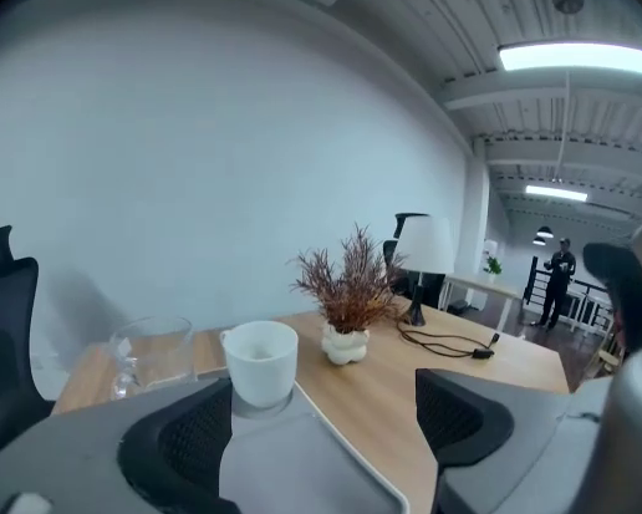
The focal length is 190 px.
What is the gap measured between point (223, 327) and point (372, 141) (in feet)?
4.827

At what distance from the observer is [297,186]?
3.381 feet

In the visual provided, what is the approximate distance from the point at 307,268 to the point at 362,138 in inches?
48.74

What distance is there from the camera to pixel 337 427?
0.207 m

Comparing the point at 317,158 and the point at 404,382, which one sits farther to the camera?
the point at 317,158

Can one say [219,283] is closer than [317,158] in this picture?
Yes

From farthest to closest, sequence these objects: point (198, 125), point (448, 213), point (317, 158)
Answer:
point (448, 213), point (317, 158), point (198, 125)

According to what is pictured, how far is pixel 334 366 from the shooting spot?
354mm

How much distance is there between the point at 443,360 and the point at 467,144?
301.5cm

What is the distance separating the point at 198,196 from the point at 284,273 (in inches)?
23.67

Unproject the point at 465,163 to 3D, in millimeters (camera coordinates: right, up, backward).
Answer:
(2130, 1443, -2278)

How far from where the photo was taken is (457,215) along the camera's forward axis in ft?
7.442

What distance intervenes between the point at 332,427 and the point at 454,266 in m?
3.126

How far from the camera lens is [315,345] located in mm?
430

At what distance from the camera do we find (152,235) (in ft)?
2.241

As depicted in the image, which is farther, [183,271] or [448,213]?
[448,213]

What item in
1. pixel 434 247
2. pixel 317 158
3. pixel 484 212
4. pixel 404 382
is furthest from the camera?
pixel 484 212

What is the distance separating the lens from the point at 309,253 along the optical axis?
44.80 inches

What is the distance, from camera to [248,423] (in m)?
0.137

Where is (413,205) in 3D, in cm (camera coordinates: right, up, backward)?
(85.7, 48.9, -164.0)

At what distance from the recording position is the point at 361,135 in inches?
47.40

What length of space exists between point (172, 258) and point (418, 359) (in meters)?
1.031

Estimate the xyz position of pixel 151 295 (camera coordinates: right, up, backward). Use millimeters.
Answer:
(-814, -163, -702)
